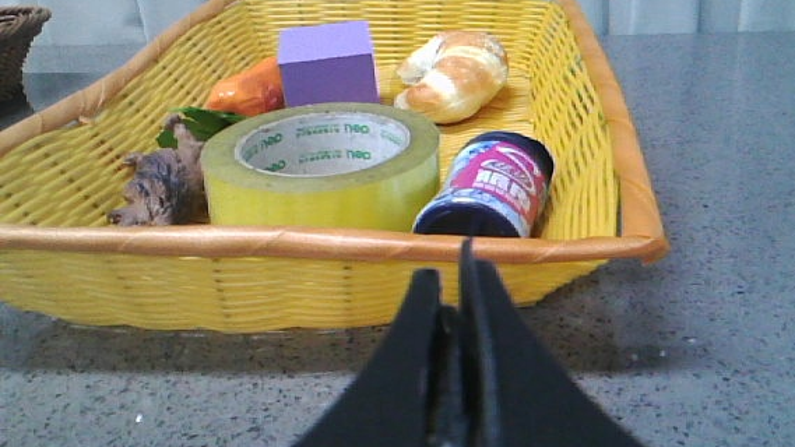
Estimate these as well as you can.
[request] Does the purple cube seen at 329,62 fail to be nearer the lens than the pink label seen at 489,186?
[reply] yes
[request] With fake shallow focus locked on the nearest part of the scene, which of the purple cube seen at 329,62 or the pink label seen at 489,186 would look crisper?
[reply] the pink label
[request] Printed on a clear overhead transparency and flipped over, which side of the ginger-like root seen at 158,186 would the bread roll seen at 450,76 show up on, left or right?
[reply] left
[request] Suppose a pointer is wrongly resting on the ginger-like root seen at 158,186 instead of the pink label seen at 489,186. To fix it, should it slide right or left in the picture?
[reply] right
